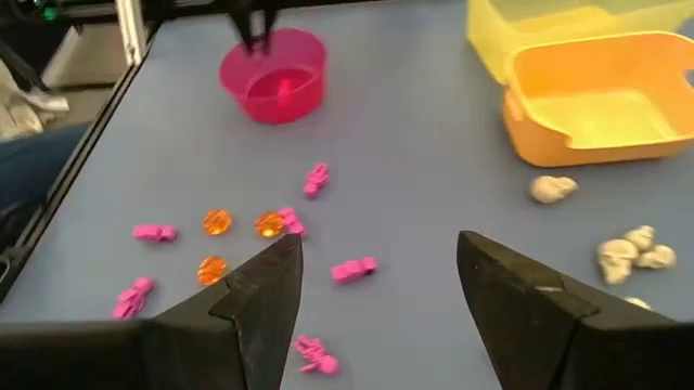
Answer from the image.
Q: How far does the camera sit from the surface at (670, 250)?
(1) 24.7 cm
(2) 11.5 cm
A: (1) 24.7 cm
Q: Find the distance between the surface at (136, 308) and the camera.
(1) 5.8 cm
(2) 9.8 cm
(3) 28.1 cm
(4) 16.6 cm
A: (3) 28.1 cm
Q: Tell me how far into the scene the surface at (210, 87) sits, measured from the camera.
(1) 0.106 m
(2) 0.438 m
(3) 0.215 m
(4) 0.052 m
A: (2) 0.438 m
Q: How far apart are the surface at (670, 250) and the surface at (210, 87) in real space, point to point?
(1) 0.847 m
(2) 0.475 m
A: (2) 0.475 m
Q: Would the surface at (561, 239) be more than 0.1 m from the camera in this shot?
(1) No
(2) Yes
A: (2) Yes
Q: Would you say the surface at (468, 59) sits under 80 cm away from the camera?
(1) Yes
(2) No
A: (1) Yes
